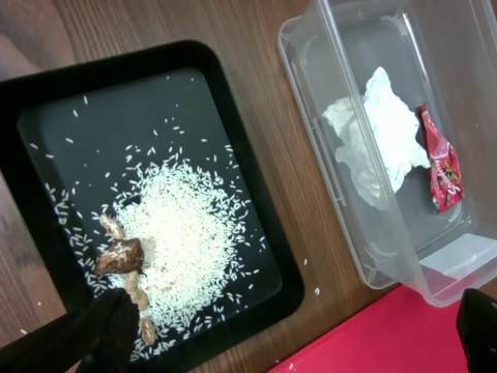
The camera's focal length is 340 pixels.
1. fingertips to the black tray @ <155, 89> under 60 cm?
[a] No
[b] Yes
b
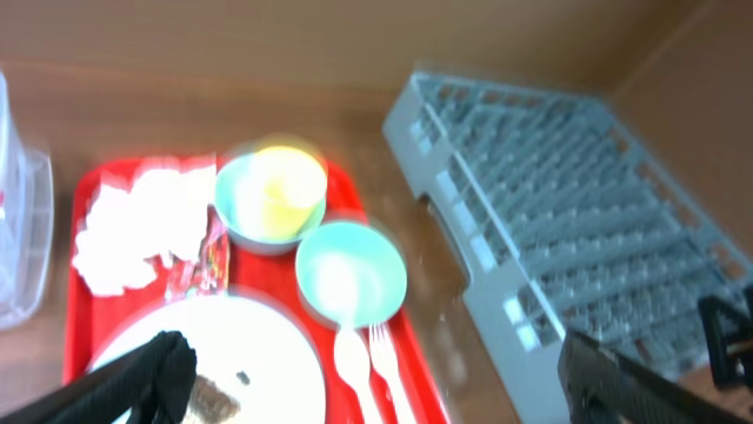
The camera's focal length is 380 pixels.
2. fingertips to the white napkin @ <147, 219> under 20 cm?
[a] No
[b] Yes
a
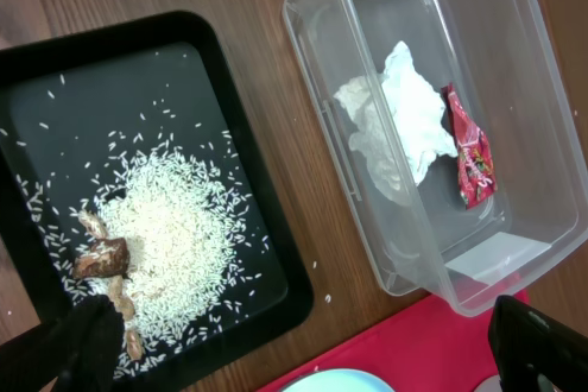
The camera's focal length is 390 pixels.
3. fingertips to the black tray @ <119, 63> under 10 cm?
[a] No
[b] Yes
a
